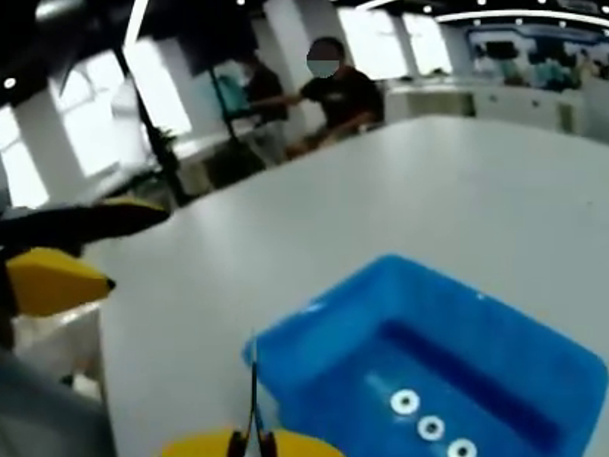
Which is farther from the spot the photo was taken from, pixel (167, 67) or pixel (336, 381)?
I'd go with pixel (167, 67).
From where the camera stands, is pixel (224, 117) or pixel (332, 137) closer?
Pixel (224, 117) is the nearer one.
How far into the scene is pixel (331, 301), counting from the camera?
19 cm or so.
What distance is pixel (381, 59) from the camera at?
Estimated at 433 cm.
